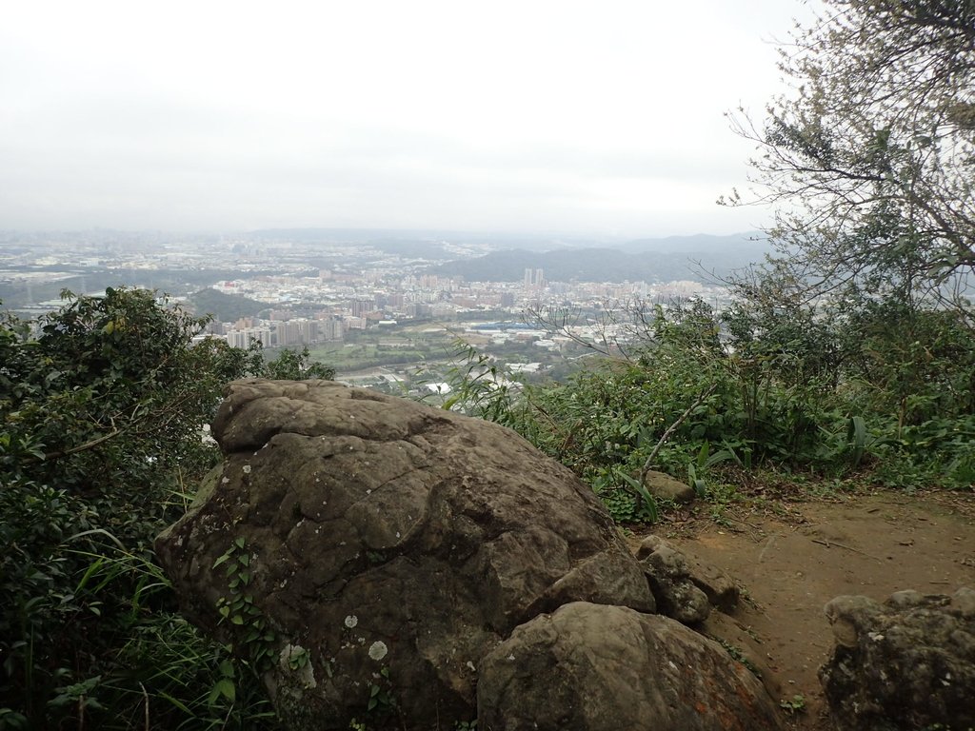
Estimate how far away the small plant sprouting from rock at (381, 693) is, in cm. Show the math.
Opposite edges: (383, 665), (386, 713)
Actual size ≈ 18.4 cm
Size in pixels = √((386 − 383)² + (713 − 665)²) = 48 px
Focal length ≈ 610 px
Distance from the camera = focal length × actual size ÷ size in pixels = 610 × 18.4 ÷ 48 = 233.8 cm
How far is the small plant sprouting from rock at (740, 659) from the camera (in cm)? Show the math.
Opposite edges: (720, 639), (760, 680)
Actual size ≈ 26.2 cm
Size in pixels = √((760 − 720)² + (680 − 639)²) = 57 px
Distance from the camera = focal length × actual size ÷ size in pixels = 610 × 26.2 ÷ 57 = 280.4 cm
